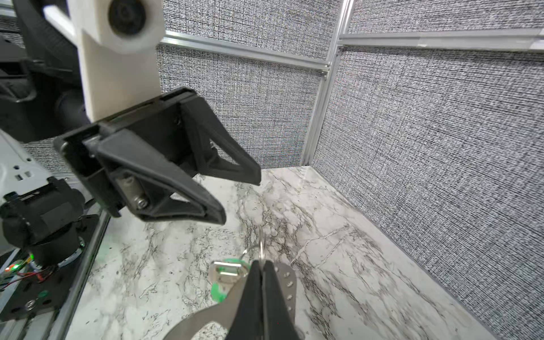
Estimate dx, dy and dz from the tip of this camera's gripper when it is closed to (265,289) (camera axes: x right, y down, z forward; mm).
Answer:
(2, -5, -22)

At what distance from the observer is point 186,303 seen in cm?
33.6

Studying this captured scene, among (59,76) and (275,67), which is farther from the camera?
(275,67)

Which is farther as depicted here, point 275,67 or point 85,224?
point 275,67

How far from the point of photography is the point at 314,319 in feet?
1.127

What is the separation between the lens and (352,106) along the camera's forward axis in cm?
69.1

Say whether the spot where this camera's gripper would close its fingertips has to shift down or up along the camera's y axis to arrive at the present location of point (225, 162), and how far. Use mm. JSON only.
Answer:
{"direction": "up", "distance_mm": 51}

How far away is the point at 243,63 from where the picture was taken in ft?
2.116

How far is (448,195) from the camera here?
458mm

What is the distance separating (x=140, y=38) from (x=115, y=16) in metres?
0.015

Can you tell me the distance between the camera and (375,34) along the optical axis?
57.5 cm

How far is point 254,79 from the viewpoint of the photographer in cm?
68.2

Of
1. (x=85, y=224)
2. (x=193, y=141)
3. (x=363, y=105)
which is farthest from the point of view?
(x=363, y=105)

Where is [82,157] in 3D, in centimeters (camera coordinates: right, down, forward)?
(-11.0, -0.3, 11.5)

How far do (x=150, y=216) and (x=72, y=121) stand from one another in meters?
0.125

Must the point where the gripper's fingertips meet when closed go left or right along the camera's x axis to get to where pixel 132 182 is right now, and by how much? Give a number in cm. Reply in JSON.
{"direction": "left", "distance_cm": 8.5}

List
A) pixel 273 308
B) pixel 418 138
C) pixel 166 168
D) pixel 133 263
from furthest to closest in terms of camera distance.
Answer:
pixel 418 138 > pixel 133 263 > pixel 166 168 > pixel 273 308

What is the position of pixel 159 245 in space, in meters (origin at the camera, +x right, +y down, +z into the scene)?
(-0.230, 0.171, 0.422)

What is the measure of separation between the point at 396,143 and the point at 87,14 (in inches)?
26.34

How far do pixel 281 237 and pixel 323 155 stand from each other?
46.0 cm

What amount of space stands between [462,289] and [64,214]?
816mm

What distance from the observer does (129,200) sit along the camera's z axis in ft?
0.417

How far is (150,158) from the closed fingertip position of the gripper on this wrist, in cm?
8.6

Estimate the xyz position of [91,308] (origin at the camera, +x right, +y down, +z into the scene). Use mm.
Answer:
(-280, 222, 309)

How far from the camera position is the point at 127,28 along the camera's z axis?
101 millimetres

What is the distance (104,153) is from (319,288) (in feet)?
1.410

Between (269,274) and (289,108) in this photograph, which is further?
(289,108)
